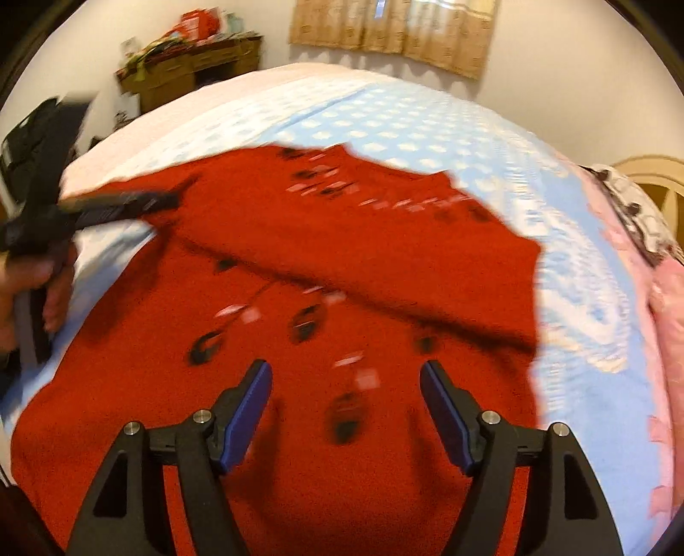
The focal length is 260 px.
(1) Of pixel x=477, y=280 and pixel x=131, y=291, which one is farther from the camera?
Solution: pixel x=477, y=280
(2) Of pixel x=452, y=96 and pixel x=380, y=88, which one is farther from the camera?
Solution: pixel x=452, y=96
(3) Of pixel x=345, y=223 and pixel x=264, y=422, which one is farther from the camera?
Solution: pixel x=345, y=223
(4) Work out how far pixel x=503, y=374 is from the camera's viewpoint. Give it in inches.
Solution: 6
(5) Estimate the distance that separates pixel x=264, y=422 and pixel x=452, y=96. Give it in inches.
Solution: 51
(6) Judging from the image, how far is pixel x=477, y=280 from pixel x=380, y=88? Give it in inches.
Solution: 29
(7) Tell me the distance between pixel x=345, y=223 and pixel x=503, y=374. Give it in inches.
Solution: 7
